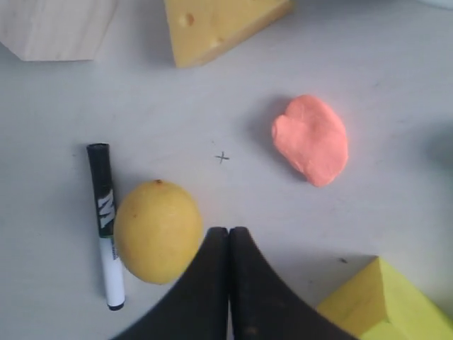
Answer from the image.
Tell me the sideways distance I'd have to cover to line up with the cheese wedge @ <207, 27>. Give it in centimeters. Round it. Use signs: + is left.
1

up or down in the picture so the gripper points at the cheese wedge @ <207, 27>
up

